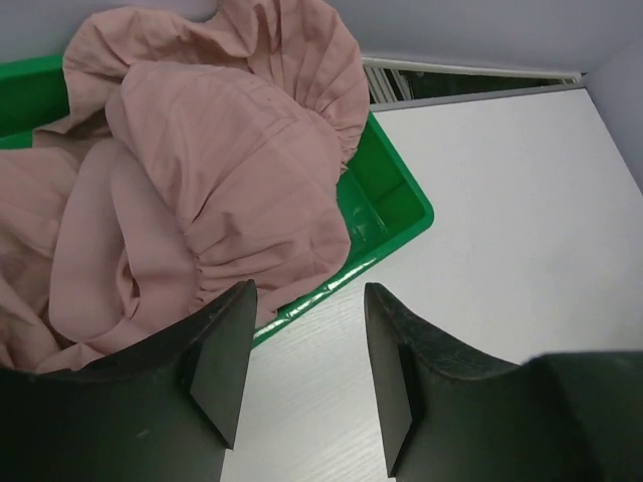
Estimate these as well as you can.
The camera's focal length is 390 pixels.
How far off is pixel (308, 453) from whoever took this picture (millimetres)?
approx. 318 millimetres
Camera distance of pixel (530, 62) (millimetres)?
approx. 646 millimetres
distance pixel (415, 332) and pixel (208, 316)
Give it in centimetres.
approx. 5.4 centimetres
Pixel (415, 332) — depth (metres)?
approx. 0.093 metres
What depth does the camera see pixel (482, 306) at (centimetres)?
approx. 45.0 centimetres
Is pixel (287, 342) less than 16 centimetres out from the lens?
no
